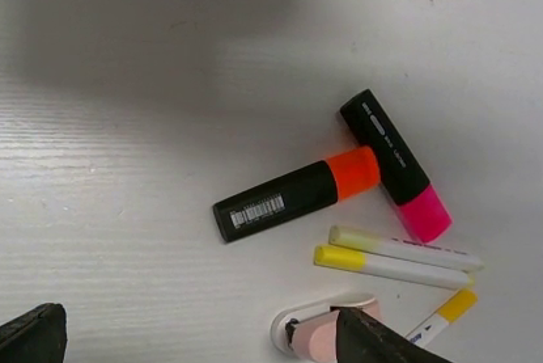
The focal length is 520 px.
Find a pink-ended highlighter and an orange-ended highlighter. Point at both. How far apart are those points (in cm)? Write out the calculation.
Pink-ended highlighter: pixel (419, 207), depth ≈ 33.0 cm
Orange-ended highlighter: pixel (340, 176), depth ≈ 30.6 cm
Offset in the image plane ≈ 5.9 cm
Depth offset = 33.0 - 30.6 = 2.4 cm
Straight-line distance = √(offset in the image plane² + depth offset²) = √(5.9² + 2.4²) = 6.4 cm
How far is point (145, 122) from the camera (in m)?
0.28
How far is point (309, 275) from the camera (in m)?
0.32
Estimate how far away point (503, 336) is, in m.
0.38
